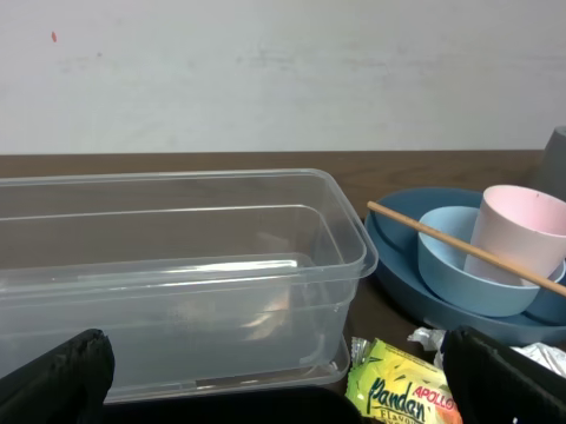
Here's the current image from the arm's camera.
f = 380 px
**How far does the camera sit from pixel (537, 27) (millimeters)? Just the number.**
575

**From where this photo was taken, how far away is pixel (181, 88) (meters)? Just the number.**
0.554

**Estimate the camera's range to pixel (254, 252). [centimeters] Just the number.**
34.4

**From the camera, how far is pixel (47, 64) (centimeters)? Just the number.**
51.3

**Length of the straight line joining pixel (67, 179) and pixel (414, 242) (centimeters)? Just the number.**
33.1

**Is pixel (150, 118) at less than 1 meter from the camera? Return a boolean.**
true

